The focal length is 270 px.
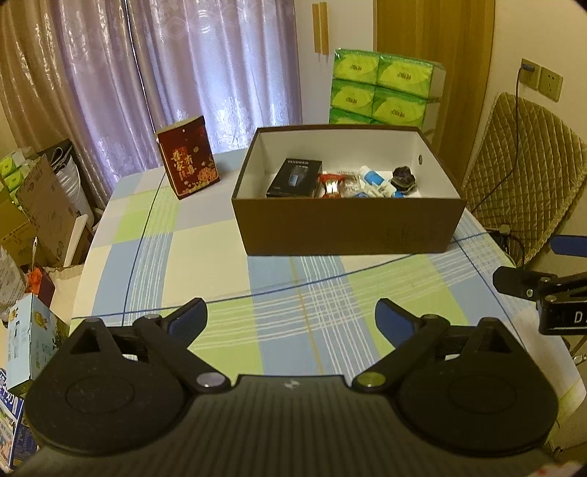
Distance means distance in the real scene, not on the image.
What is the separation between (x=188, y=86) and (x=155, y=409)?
4.752 ft

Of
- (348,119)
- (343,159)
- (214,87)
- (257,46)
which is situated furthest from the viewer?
(214,87)

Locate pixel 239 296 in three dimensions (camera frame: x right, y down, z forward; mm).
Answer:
(-77, 85, 377)

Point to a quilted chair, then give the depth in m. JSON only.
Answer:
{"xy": [524, 172], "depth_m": 0.593}

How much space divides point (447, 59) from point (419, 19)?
0.532ft

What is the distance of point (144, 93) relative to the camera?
1.064 meters

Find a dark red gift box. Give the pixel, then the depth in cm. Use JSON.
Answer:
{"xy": [188, 156], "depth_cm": 48.5}

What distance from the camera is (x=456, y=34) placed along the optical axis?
53.5 centimetres

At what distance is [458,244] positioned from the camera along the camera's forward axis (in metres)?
0.412

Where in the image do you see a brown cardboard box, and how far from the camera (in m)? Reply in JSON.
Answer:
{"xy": [349, 228], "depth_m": 0.370}

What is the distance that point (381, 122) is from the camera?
55.9cm

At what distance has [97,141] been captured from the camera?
1.122 meters

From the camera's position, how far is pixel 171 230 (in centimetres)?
47.6

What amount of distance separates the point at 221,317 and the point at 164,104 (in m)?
1.241

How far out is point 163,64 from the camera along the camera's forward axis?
102.1 cm

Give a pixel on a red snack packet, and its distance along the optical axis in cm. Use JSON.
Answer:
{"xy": [330, 183], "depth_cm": 49.8}

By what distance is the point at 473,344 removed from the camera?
0.068 meters

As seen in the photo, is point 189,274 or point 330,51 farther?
point 330,51

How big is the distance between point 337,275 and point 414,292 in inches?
4.63

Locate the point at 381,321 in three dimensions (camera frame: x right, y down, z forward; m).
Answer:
(0.044, 0.042, 0.126)

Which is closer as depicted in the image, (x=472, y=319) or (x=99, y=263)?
(x=472, y=319)
